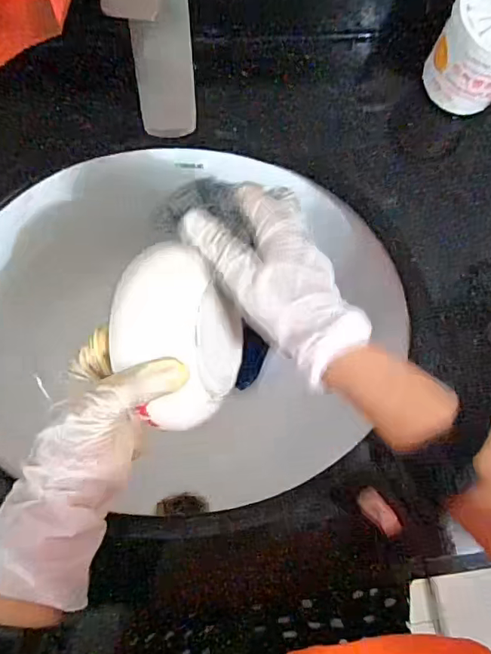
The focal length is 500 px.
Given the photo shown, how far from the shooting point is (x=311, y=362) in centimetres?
30.3

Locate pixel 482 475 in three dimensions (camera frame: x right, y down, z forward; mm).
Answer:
(132, 83, 268)

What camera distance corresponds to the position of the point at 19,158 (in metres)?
0.506

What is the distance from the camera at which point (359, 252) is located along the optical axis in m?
0.475

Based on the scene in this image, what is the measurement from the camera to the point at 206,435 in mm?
496

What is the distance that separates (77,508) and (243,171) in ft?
1.108

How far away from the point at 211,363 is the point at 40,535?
14.5cm

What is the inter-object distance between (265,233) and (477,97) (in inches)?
10.17

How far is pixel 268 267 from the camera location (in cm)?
30.7

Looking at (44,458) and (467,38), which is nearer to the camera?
(44,458)

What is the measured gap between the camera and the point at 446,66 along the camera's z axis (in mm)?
431

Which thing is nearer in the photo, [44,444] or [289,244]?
[44,444]

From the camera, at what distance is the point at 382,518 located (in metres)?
0.312

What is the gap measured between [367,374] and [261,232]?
11.4 centimetres

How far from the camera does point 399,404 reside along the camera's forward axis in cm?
28.9

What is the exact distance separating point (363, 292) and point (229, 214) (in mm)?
195

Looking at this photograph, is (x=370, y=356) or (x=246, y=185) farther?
(x=246, y=185)

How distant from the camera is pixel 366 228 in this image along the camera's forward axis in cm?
46.7

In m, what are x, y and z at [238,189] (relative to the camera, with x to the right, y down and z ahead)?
(-0.004, -0.091, 0.337)

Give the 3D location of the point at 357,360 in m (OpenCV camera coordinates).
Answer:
(0.068, 0.021, 0.296)

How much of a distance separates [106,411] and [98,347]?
4.7cm

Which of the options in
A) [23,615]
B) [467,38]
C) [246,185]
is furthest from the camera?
[467,38]

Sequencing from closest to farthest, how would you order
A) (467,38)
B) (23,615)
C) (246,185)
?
1. (23,615)
2. (246,185)
3. (467,38)
